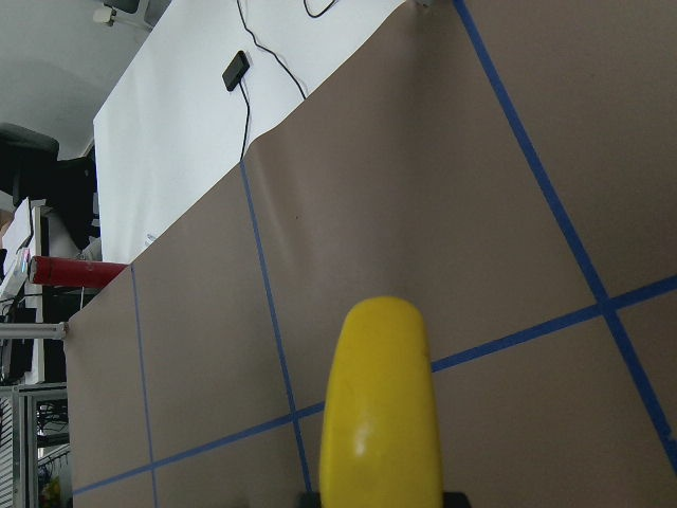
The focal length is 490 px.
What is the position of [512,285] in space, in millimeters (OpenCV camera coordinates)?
(160, 30, 448)

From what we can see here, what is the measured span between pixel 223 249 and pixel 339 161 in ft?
0.88

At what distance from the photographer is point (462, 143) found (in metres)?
0.50

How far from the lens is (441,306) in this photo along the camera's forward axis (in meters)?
0.50

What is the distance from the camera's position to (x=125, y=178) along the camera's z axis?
1342 millimetres

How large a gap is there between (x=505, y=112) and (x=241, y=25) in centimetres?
73.4

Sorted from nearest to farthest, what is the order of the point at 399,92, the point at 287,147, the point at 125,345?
the point at 399,92, the point at 287,147, the point at 125,345

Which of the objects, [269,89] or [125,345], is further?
[125,345]

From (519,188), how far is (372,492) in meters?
0.38

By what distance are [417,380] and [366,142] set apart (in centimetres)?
46.6

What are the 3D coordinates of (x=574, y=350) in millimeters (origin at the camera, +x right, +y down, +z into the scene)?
(197, 82, 406)

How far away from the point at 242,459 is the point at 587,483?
467 mm

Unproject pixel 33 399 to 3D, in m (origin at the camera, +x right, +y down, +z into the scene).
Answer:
(-1.027, 0.495, 1.634)

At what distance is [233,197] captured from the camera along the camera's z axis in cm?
77.9

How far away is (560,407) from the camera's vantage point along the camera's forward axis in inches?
16.13

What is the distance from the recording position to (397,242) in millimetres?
544

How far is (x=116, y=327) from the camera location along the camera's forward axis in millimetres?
1028

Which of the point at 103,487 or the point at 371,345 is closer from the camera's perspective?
the point at 371,345

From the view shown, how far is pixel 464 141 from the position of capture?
499 millimetres

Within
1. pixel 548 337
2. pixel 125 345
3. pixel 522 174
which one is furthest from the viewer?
pixel 125 345

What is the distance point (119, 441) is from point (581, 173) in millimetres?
955

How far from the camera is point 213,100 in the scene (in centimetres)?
106.0

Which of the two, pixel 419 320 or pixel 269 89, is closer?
pixel 419 320
